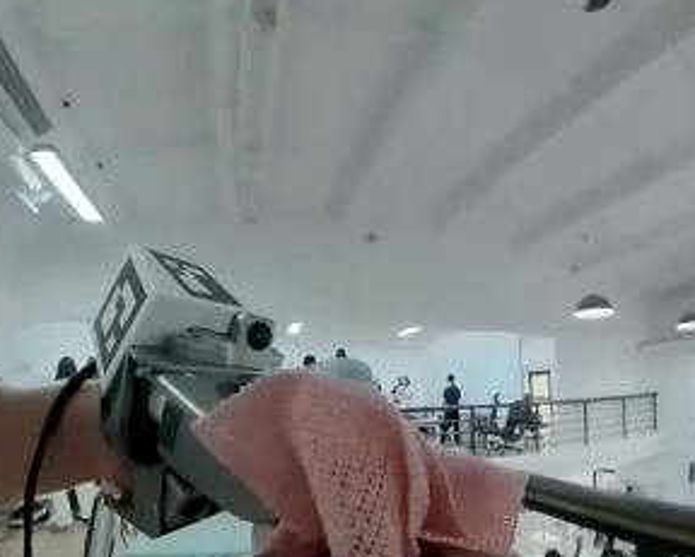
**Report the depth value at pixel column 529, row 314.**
approximately 5.47 m

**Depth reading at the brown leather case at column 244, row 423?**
no brown leather case in this image

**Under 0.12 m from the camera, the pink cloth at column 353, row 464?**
yes

